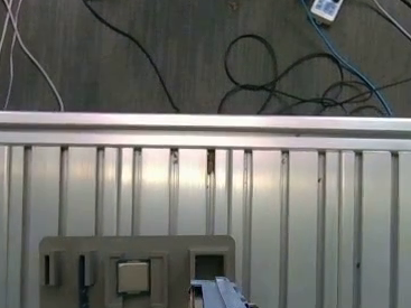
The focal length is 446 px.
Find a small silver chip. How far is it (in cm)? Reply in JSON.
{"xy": [132, 277], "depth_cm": 46.2}
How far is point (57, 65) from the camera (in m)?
1.341
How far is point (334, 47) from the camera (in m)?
1.334
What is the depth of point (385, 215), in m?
0.481
